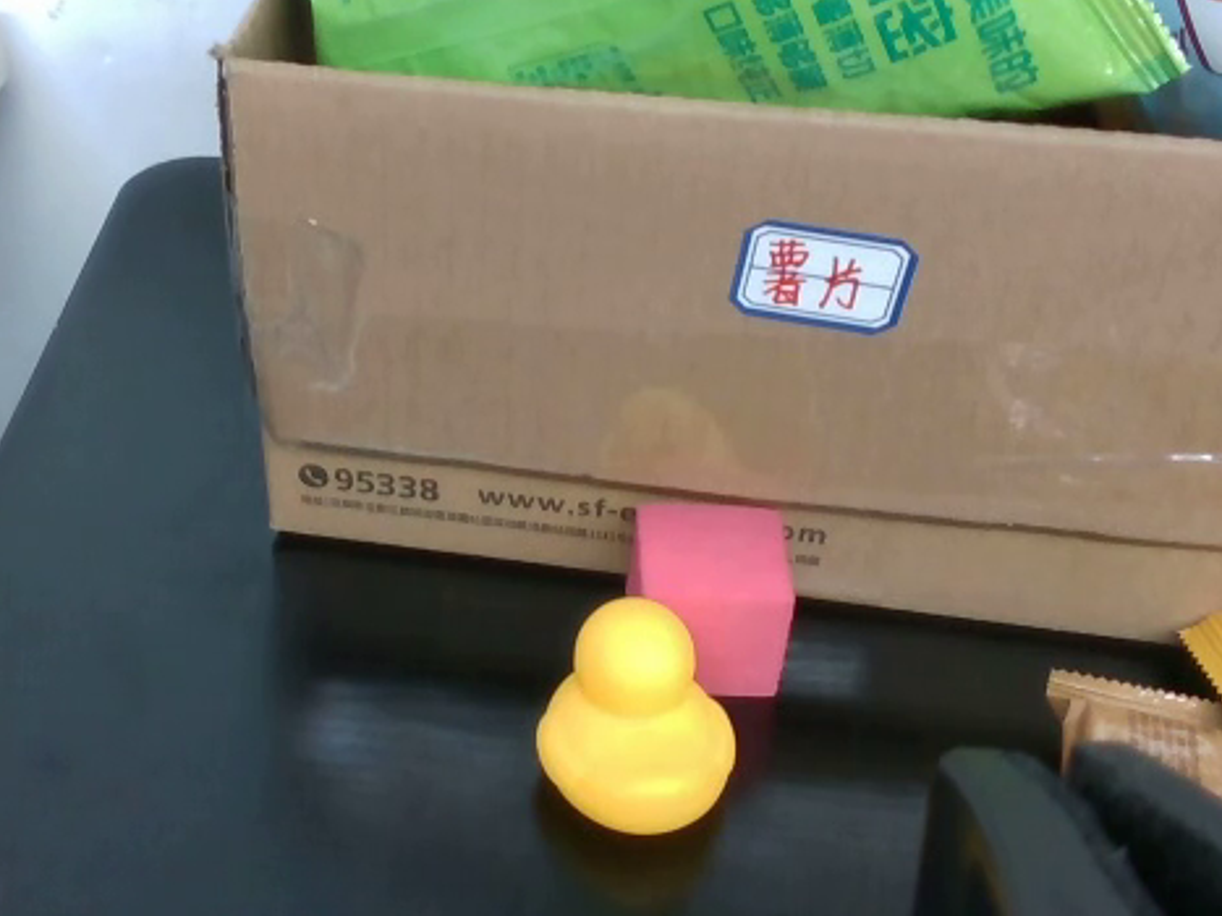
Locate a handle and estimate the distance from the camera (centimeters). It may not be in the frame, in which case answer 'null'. null
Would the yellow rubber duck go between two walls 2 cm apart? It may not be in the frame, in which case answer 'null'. no
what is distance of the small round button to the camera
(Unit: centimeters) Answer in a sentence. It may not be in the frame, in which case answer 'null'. null
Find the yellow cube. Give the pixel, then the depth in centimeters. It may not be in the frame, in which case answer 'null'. null
